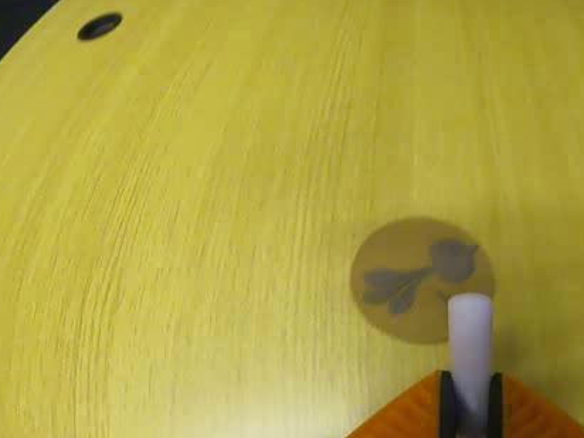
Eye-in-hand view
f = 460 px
Can you tell how far the point at <346, 292> is from the camera in millimetres? Format: JSON
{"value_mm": 292}

Estimate the distance that separates the point at <451, 245> and the point at <570, 386>. Measure in millimetres. Format: JSON
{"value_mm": 134}

Identify whichever of the point at <519, 397> and the point at <451, 245> lies farther from the camera. Format: JSON
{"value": "point at <451, 245>"}

Is the distance from the camera to the point at <519, 414> smaller than the distance from the camera to the point at <570, 386>? Format: JSON
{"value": true}

Does the point at <289, 16> lie beyond 200 mm of the camera? Format: JSON
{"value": true}

For the log: distance between the point at <289, 16> and the point at <519, 414> in millimetres? Format: JSON
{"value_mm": 489}

Compute the depth of the point at <258, 78> in camera coordinates. Measure in millimetres. Format: JSON
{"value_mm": 418}

